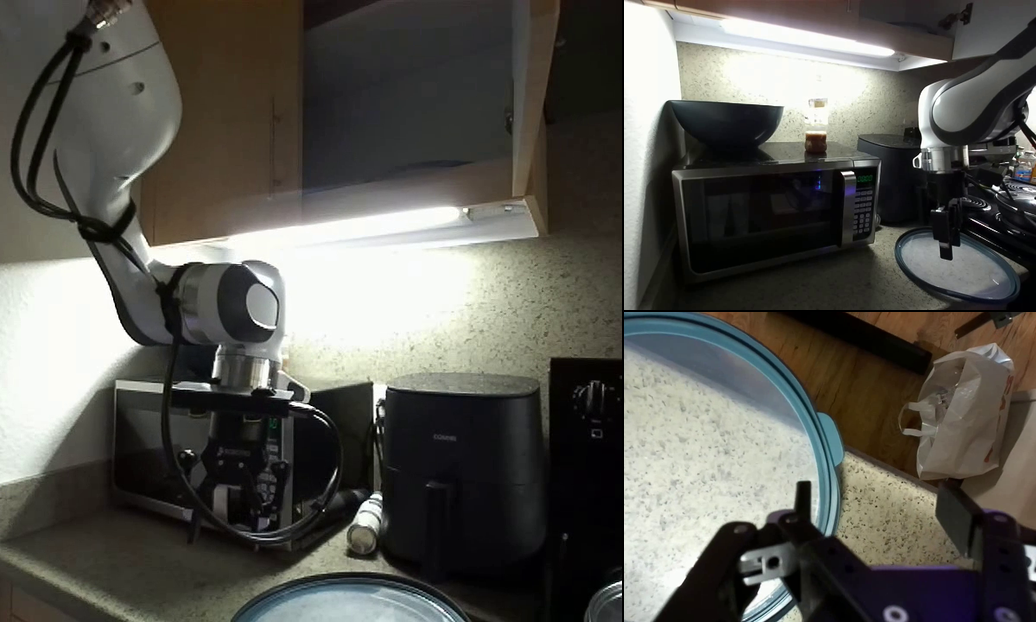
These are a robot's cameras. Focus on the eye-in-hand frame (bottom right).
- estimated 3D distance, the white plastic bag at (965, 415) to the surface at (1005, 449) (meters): 0.214
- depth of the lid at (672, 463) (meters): 0.269
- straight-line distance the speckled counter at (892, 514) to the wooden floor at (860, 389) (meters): 0.887
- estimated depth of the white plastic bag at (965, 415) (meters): 0.859
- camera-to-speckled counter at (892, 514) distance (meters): 0.297
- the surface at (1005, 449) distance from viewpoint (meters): 0.968
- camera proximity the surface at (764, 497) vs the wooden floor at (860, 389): surface at (764, 497)
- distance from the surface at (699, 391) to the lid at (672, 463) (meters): 0.067
